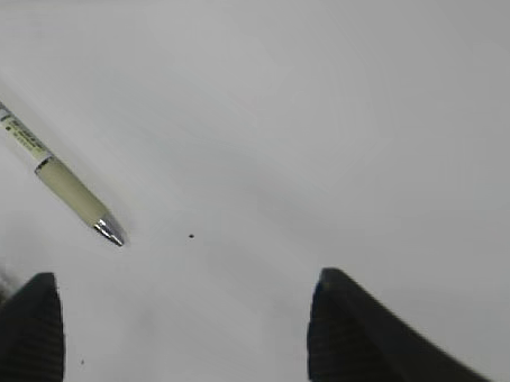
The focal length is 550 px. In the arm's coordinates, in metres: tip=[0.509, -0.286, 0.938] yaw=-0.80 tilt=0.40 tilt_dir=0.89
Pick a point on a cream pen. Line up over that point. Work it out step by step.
Cream pen: at (11, 137)
Where the gripper would land: (191, 214)
Offset right in the image ≈ -0.086 m
Offset up in the image ≈ 0.038 m
Image right, in the arm's axes = (cos(yaw), sin(yaw)) = (cos(-0.80), sin(-0.80)) = (0.697, -0.717)
Image up, in the arm's axes = (-sin(yaw), cos(yaw)) = (0.717, 0.697)
Move = offset right × image right + offset up × image up = -0.086 × (0.697, -0.717) + 0.038 × (0.717, 0.697) = (-0.033, 0.088) m
Target = tip + move = (0.509, -0.286) + (-0.033, 0.088) = (0.476, -0.198) m
Distance to move = √((-0.033)² + 0.088²) = 0.094 m
Already lined up (within 0.02 m)? 0.094 ≥ 0.02, so no
